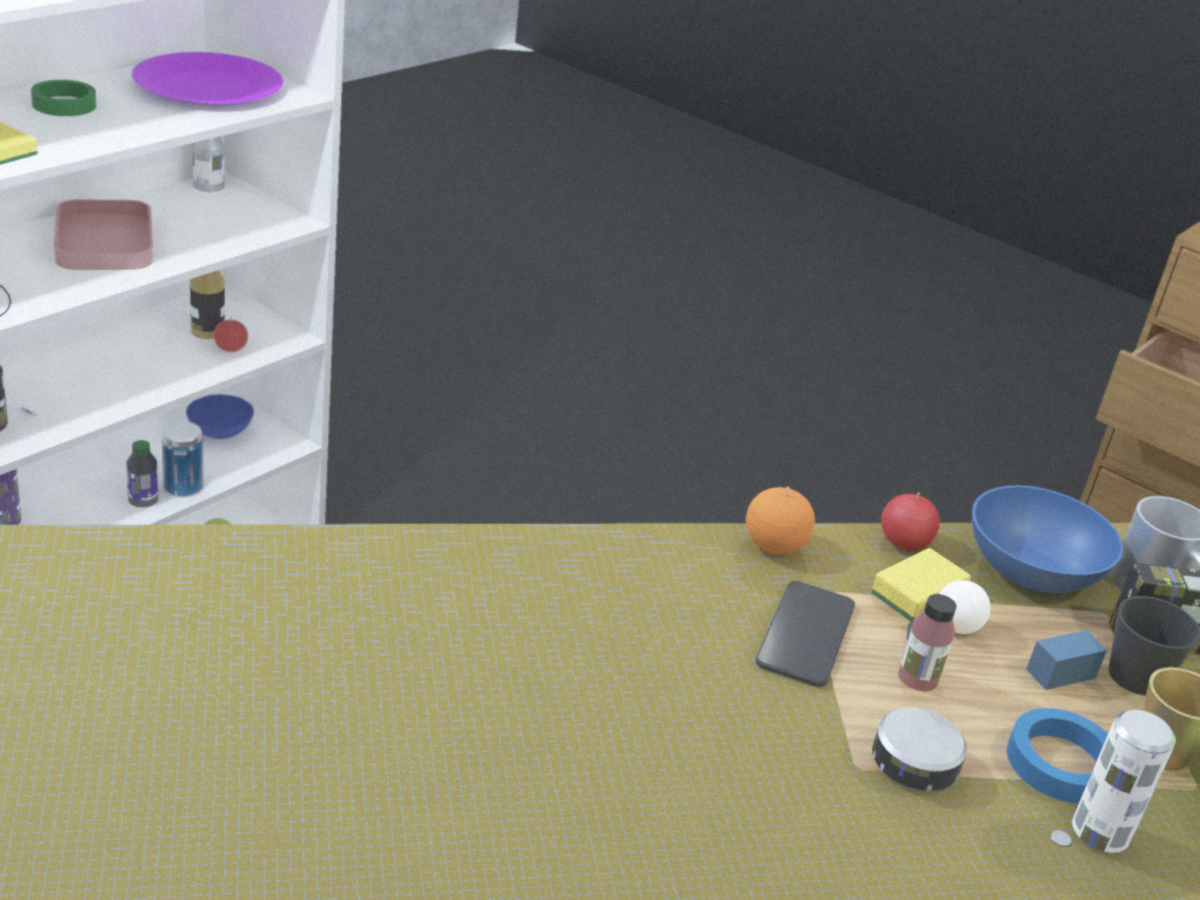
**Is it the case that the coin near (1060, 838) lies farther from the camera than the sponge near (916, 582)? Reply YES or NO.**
NO

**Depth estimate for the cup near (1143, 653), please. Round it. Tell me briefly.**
The cup near (1143, 653) sits 5 feet from the camera.

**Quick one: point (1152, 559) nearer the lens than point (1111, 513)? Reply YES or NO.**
YES

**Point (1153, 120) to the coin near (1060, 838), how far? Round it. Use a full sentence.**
The straight-line distance between point (1153, 120) and the coin near (1060, 838) is 11 feet.

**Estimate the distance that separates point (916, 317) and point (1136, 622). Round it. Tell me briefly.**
Going straight from point (916, 317) to point (1136, 622) covers 9 feet.

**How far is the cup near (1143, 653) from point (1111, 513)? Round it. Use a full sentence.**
Measured point to point, the cup near (1143, 653) and point (1111, 513) are 5 feet apart.

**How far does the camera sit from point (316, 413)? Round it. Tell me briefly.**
The camera depth at point (316, 413) is 9 feet.

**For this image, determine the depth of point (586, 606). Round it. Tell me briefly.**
Measured from the camera, point (586, 606) is 5 feet away.

